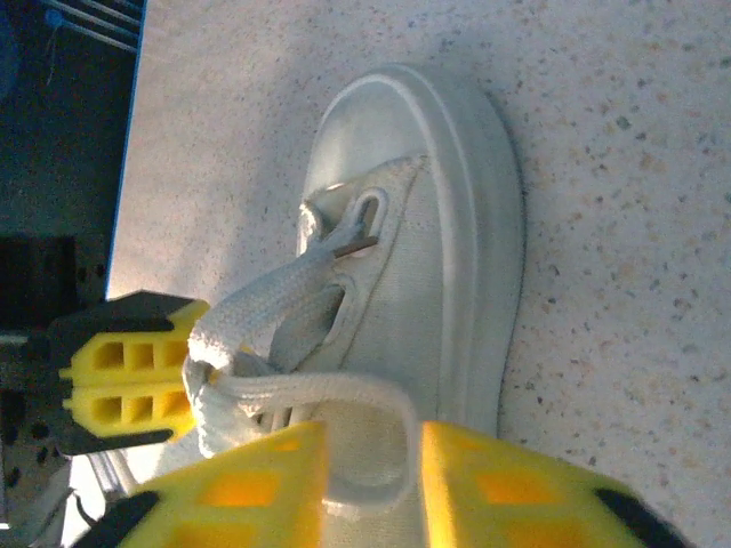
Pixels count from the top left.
**From this vantage point, how far off is point 86,399? A rough figure will do. Don't use digits.**
One hundred fifty-eight millimetres

**Of point 500,395 and point 300,328, which has the smaller depth?**
Point 300,328

**Tell me: point 672,498 or point 399,56, which is nearer the camera?**
Point 672,498

**How far away does point 543,300 sit from the point where this was shot? A rough figure will do. Don't use digits.**
One hundred fifty-nine millimetres

**Next, the distance between point 672,498 and point 86,399. A rough figure will do. Don't use digits.**
One hundred ninety-one millimetres

**Range to point 243,416? A rough figure will do. Don't use digits.**
One hundred twenty-four millimetres

**So how far is point 543,300 from point 399,56? A rough figure will do. Don't use digits.**
One hundred forty-three millimetres

